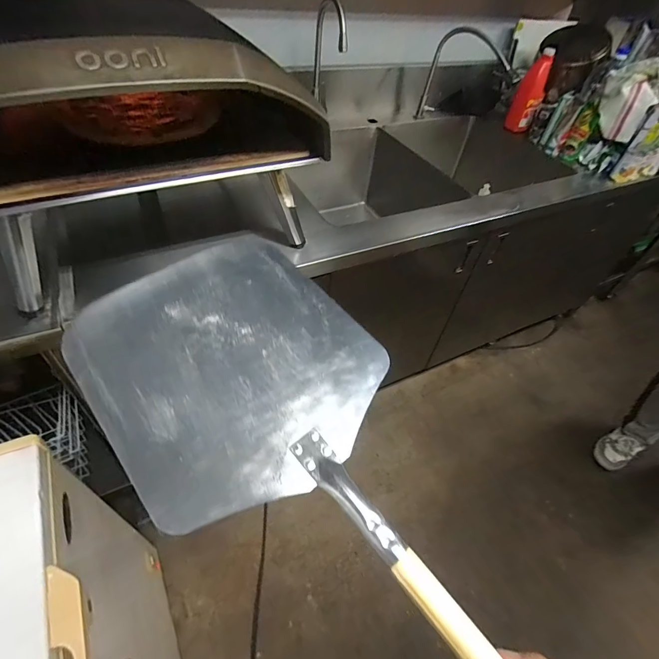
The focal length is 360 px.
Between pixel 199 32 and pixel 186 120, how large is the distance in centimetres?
15.6

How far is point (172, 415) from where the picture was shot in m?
0.392

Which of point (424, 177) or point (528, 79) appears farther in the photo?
point (528, 79)

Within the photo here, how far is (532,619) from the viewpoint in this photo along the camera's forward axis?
3.610 ft

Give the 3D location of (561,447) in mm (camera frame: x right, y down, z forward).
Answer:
(939, 477, 1464)

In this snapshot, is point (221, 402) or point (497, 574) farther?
point (497, 574)

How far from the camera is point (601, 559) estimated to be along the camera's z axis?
47.85 inches

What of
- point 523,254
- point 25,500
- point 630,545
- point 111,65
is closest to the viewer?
point 111,65

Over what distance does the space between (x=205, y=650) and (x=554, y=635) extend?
1.017 meters

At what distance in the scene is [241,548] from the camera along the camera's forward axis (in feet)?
3.871

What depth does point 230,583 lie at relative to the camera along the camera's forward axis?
112.5 cm

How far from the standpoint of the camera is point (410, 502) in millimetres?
1306

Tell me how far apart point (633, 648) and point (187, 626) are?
50.74 inches

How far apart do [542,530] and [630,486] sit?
46.0 cm

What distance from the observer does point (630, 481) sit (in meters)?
1.397

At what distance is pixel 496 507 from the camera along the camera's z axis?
1.280 m

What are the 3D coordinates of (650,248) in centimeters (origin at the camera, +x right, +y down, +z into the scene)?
(160.7, -40.6, 181.6)

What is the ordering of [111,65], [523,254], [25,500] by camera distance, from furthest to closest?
1. [523,254]
2. [25,500]
3. [111,65]

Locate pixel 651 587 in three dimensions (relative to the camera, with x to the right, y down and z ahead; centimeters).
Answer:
(104.5, 83.8, 117.5)

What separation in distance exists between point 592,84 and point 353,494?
1.520m

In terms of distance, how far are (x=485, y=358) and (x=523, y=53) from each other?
1301mm

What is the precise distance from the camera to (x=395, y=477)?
1.347m

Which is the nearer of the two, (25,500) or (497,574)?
(25,500)
